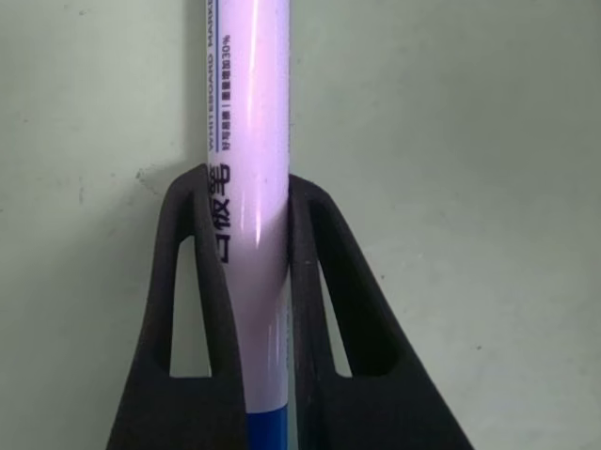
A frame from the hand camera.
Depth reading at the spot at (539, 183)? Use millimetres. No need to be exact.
134
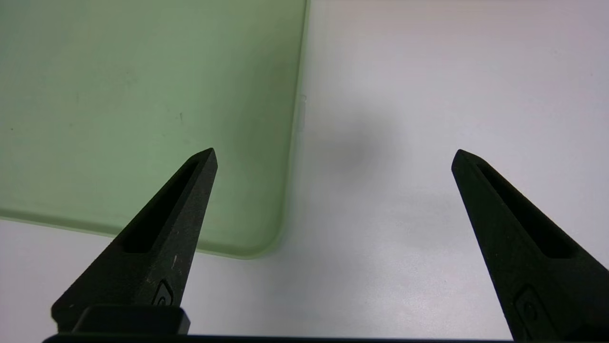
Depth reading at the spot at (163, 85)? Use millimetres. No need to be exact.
281
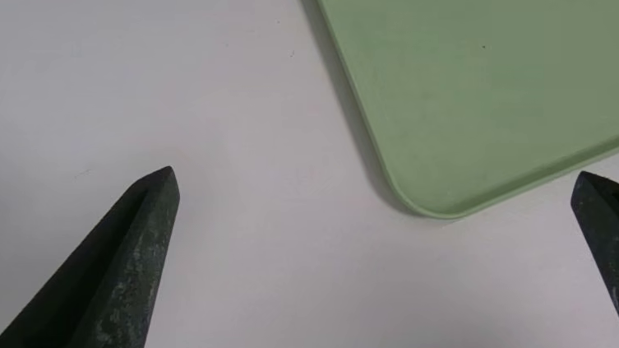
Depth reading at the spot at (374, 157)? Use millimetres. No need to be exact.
298
